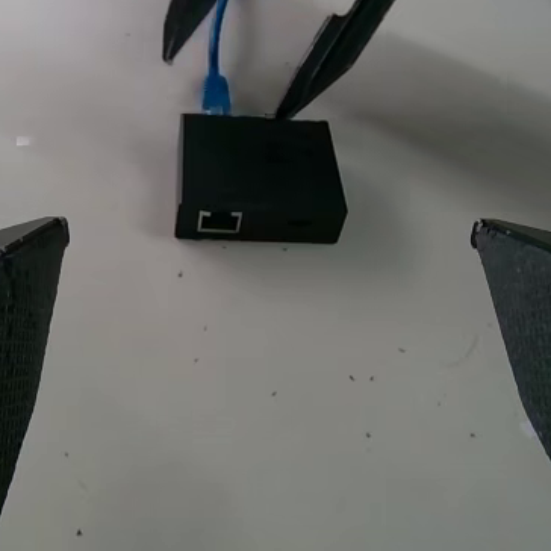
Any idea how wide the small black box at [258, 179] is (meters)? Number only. 0.05
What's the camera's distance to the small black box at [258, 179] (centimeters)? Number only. 20
